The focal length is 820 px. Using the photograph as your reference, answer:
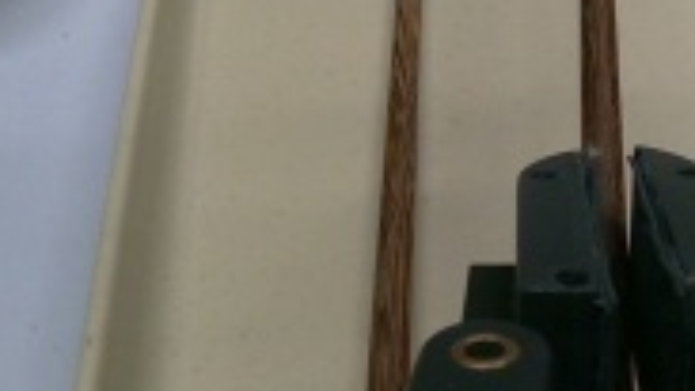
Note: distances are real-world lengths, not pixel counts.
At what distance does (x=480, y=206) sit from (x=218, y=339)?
4.9 cm

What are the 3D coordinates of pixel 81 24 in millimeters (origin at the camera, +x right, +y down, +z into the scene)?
(-54, -36, 185)

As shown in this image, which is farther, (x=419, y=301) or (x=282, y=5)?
(x=282, y=5)

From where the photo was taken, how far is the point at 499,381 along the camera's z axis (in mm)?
66

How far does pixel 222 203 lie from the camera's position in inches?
5.90

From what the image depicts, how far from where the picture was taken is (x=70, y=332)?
5.52 inches

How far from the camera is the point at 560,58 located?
0.168 metres

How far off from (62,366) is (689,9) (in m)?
0.143

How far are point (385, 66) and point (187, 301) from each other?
0.202 ft

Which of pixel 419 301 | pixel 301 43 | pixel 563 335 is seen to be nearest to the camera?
pixel 563 335

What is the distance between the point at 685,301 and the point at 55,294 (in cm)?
10.6

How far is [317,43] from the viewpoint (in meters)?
0.173

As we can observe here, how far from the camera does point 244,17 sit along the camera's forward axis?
17.9cm

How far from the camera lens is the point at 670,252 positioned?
0.079 meters

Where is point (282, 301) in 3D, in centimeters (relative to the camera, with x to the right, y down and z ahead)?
(-0.9, 1.7, 13.7)

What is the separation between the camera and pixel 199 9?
0.590 feet

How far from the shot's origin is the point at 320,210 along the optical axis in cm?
14.7

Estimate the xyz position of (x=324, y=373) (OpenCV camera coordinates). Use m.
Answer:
(-0.003, 0.027, 0.129)

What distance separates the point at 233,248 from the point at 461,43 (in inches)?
2.55

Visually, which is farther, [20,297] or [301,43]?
[301,43]

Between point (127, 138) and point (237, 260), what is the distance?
2.6 centimetres

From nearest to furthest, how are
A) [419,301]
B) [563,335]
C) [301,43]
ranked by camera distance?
[563,335]
[419,301]
[301,43]
